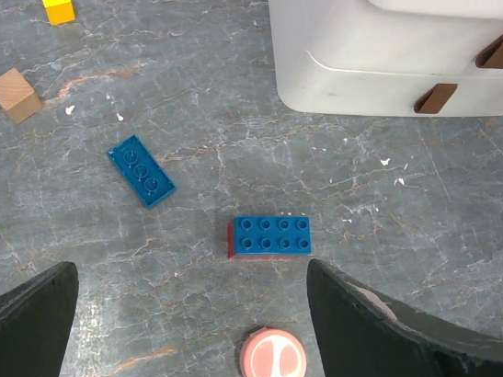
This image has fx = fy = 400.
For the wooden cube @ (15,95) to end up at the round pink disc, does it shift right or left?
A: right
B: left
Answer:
A
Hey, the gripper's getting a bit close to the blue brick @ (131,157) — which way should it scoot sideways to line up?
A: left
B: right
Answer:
A
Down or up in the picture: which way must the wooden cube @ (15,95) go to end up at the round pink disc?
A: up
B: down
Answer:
B
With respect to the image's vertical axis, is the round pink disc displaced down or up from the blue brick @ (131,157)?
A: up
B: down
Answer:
B
